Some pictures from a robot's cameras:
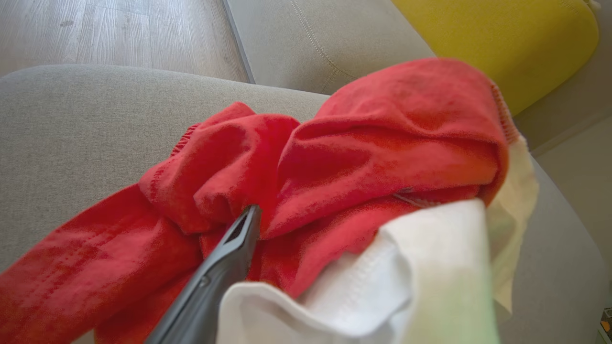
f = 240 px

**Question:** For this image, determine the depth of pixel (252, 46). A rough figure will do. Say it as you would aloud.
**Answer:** Sixty-nine centimetres.

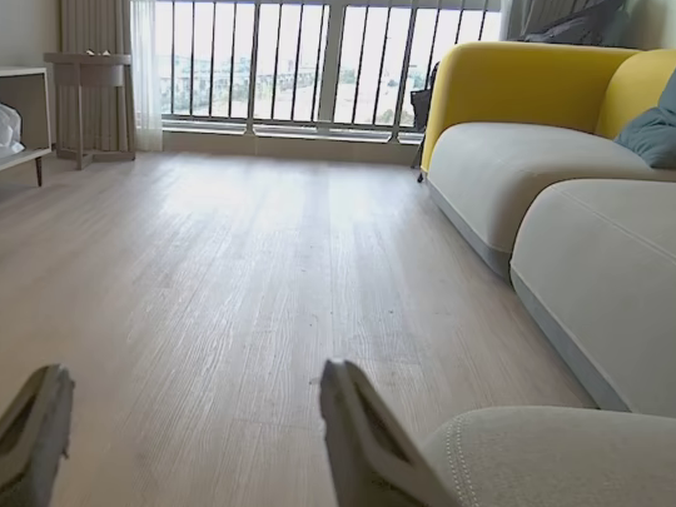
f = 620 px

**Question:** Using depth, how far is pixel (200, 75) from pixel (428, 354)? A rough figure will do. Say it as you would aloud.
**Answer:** Two hundred seventy-nine centimetres.

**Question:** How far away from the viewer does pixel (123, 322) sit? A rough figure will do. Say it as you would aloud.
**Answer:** One hundred thirty-eight centimetres.

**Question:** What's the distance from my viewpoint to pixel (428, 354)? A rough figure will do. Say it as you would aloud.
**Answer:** One hundred forty-two centimetres.

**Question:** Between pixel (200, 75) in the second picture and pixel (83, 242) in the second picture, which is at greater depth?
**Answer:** Pixel (200, 75) in the second picture.

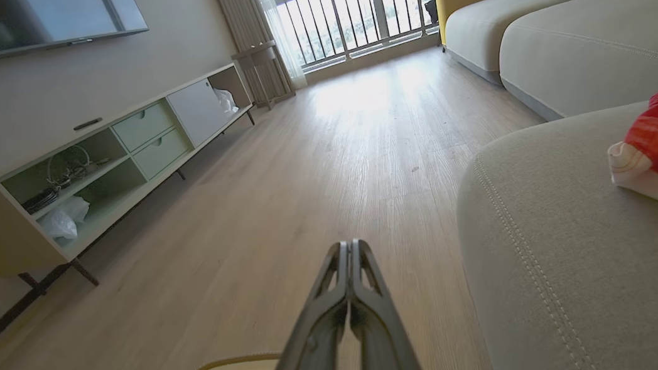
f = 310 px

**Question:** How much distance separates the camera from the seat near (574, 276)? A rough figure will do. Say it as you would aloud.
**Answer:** Twenty-three centimetres.

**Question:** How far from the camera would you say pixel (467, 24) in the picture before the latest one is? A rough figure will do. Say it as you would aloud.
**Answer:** Three hundred sixty-four centimetres.

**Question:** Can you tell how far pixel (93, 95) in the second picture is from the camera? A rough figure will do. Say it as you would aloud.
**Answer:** Three hundred nineteen centimetres.

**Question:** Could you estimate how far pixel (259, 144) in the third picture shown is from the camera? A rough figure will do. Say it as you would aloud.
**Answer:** Two hundred nineteen centimetres.

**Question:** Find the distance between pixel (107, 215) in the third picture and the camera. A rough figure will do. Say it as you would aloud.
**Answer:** One hundred thirty-five centimetres.

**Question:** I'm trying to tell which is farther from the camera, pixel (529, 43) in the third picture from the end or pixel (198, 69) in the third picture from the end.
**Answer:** Pixel (198, 69) in the third picture from the end.

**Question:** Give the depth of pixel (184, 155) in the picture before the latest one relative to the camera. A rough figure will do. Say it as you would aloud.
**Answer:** Three hundred forty-two centimetres.

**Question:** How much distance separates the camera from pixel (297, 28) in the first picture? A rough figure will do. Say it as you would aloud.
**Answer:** Fifty-four centimetres.

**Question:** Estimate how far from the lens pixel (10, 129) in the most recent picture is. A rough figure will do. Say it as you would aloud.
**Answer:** One hundred thirty-seven centimetres.

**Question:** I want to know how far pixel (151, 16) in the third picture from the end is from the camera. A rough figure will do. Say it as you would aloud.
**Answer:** Eighty-five centimetres.

